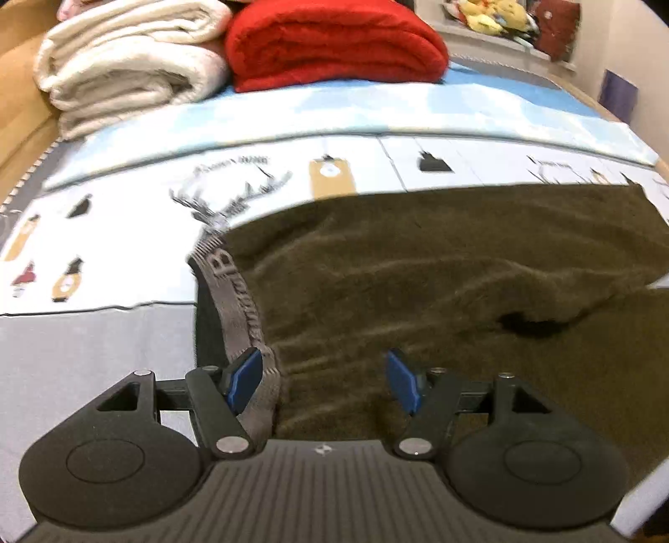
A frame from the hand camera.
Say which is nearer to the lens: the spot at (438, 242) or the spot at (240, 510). spot at (240, 510)
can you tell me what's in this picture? a black gripper with blue fingertips is over a bed where a dark brown garment with a lettered waistband is laid out, with folded cream and red blankets behind it.
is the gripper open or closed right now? it's open
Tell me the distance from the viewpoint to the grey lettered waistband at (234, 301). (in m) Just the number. 0.275
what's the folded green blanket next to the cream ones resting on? that blanket is red, not green, and it's on the bed
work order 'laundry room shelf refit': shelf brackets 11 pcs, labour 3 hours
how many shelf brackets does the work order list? the work order lists 11 shelf brackets.
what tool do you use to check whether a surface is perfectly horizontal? a spirit level
